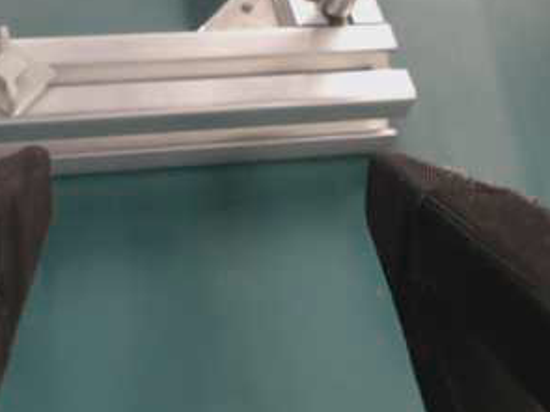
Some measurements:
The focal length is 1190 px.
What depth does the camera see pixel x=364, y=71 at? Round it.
38 cm.
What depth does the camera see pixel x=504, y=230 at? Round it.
12 cm.
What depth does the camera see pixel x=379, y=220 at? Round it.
16 cm.
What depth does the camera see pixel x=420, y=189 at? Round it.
14 cm.
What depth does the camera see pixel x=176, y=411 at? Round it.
33 cm.
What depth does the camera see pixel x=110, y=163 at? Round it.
36 cm.
